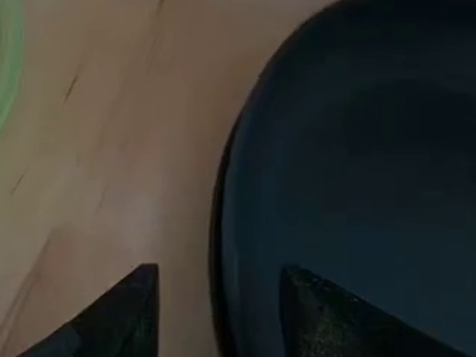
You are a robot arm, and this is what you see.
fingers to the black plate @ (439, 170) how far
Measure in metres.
0.118 metres
